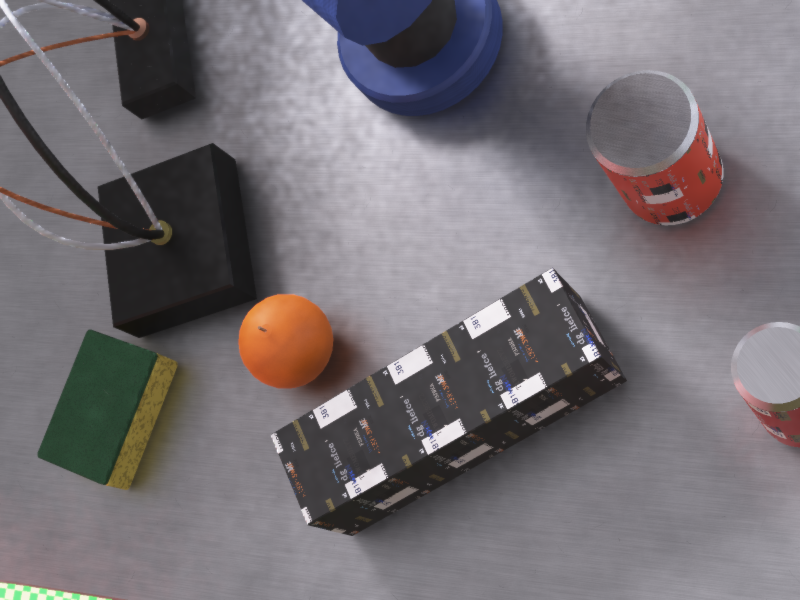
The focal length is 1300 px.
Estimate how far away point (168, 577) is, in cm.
101.0
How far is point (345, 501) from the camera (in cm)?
88.6
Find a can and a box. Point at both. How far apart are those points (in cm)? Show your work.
Can: pixel (655, 147), depth ≈ 83.3 cm
Box: pixel (447, 406), depth ≈ 87.6 cm
Gap in the image plane ≈ 21.5 cm
Depth gap = 87.6 - 83.3 = 4.3 cm
Total distance = √(gap in the image plane² + depth gap²) = √(21.5² + 4.3²) = 21.9 cm
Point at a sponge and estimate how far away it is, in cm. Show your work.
Position in the image: (107, 410)
Edges: (81, 475), (132, 345)
Apparent size = √((132 - 81)² + (475 - 345)²) = 140 px
Physical size ≈ 11.0 cm
Distance = focal length · physical size / apparent size = 1300 · 11.0 / 140 = 102.1 cm
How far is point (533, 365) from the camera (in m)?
0.861
